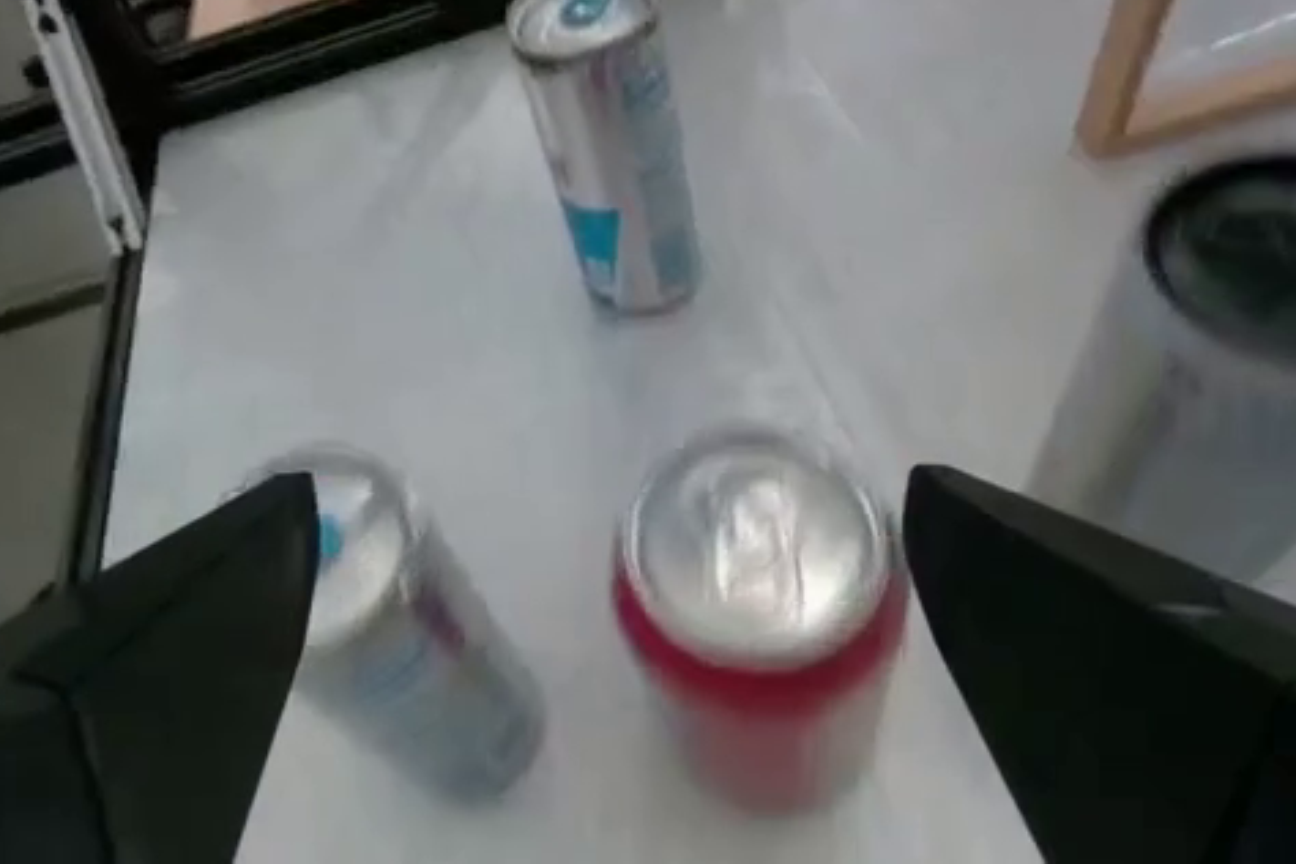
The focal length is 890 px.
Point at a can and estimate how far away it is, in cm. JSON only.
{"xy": [581, 20], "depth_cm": 30.1}
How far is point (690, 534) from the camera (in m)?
0.194
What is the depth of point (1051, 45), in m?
0.437
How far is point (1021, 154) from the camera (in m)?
0.398
